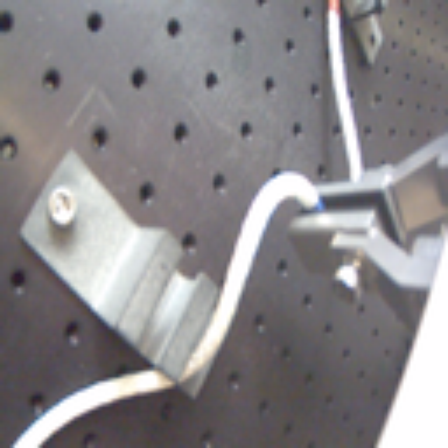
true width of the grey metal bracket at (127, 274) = 3.4 centimeters
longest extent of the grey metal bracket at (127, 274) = 6.6 centimeters
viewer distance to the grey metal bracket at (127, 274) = 11.8 centimeters
